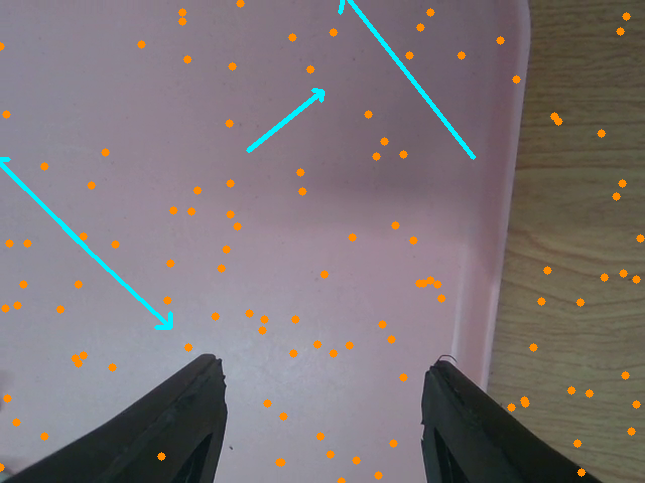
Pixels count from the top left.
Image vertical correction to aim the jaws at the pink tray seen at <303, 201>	up
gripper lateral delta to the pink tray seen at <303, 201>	left by 0.8 cm
